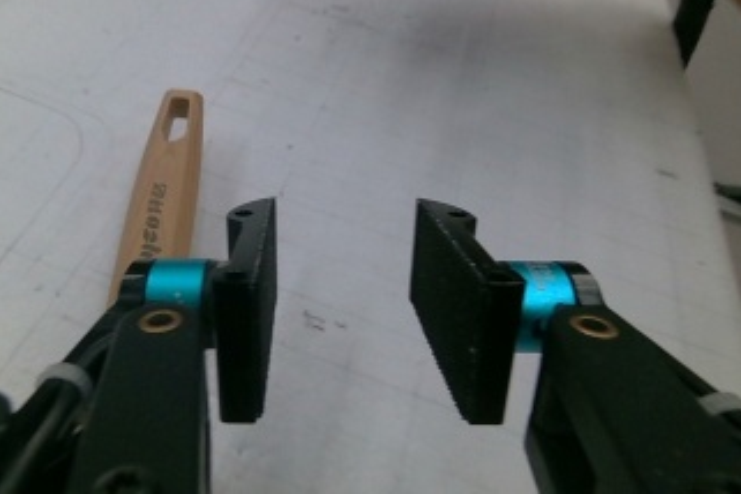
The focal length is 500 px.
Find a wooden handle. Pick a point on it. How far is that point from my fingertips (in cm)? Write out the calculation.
Where the fingertips would meet: at (340, 250), depth ~ 11.4 cm
Wooden handle: at (160, 220), depth ~ 16.9 cm
Forward = object depth - fingertip depth = 16.9 - 11.4 = 5.5 cm
Right of the fingertips ~ -5.6 cm
Down from the fingertips ~ -0.6 cm
Distance = sqrt(forward**2 + right**2 + down**2) = sqrt(5.5**2 + (-5.6)**2 + (-0.6)**2) = 7.9 cm
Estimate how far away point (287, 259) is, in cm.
19.2
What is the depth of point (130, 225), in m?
0.169
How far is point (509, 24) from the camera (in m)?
0.314
